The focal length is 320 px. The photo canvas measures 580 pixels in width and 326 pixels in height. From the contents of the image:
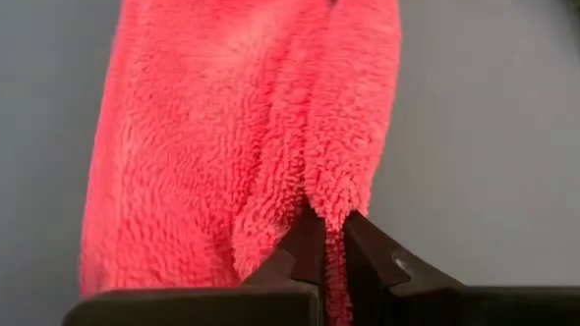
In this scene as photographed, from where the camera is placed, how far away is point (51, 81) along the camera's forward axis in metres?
0.100

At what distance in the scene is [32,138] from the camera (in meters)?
0.096

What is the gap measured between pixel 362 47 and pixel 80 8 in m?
0.095

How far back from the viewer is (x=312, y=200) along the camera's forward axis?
3.87 inches

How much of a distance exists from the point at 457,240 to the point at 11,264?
0.157 metres

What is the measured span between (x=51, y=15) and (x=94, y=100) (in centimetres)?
3.0

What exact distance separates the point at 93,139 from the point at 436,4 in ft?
0.527

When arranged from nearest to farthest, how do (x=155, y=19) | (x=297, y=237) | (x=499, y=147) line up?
(x=297, y=237) → (x=155, y=19) → (x=499, y=147)

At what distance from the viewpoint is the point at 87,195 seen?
0.098 metres

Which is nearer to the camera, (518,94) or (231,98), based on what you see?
(231,98)

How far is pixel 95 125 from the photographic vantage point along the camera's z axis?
10.2 centimetres

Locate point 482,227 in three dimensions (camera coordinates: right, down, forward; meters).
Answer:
(0.087, 0.029, 0.140)

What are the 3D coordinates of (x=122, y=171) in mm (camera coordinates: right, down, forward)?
(-51, 3, 99)

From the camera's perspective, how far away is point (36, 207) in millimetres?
93

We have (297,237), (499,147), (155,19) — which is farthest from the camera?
(499,147)

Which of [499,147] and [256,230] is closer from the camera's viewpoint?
[256,230]

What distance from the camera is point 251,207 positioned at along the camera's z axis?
0.104 metres

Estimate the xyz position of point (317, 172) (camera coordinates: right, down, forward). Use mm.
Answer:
(9, 3, 100)

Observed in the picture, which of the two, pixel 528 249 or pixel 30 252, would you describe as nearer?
pixel 30 252

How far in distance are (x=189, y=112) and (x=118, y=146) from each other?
0.080 feet

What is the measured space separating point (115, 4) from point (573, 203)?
22.9cm

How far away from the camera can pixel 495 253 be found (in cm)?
14.0

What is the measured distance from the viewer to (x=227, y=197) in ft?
0.350
